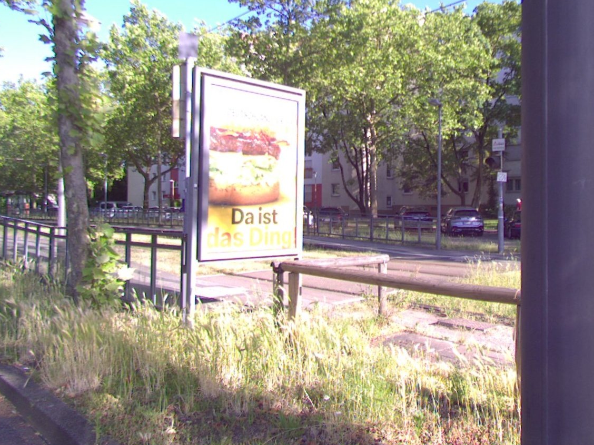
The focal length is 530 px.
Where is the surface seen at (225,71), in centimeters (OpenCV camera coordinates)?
(-74, -155, 561)

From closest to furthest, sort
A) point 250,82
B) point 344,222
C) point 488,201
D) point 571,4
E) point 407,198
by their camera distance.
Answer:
point 571,4 < point 250,82 < point 344,222 < point 488,201 < point 407,198

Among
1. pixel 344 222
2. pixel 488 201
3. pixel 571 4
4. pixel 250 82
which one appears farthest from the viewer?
pixel 488 201

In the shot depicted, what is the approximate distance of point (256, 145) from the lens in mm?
5924

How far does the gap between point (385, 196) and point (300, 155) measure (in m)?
46.6

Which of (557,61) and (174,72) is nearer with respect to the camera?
(557,61)

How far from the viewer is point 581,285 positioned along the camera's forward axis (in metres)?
7.89

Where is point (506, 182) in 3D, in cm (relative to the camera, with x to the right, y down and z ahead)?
(1846, -335, 4436)

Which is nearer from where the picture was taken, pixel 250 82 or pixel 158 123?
pixel 250 82

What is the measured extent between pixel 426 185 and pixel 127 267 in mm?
44463

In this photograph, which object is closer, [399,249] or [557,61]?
[557,61]

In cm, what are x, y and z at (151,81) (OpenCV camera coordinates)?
(-761, -729, 2895)

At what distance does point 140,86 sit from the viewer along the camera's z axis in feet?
97.9

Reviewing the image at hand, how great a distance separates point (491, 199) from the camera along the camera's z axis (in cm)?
4333

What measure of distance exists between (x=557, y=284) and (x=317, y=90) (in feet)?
65.5

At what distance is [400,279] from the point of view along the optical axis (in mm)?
9896

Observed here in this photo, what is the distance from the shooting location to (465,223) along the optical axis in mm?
24920

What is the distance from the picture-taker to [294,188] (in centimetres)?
623

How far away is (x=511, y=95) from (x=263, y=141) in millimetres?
37143

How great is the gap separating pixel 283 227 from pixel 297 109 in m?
1.38

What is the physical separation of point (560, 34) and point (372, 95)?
26.7 metres

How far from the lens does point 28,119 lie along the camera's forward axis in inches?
1936

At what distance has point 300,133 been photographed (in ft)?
20.5
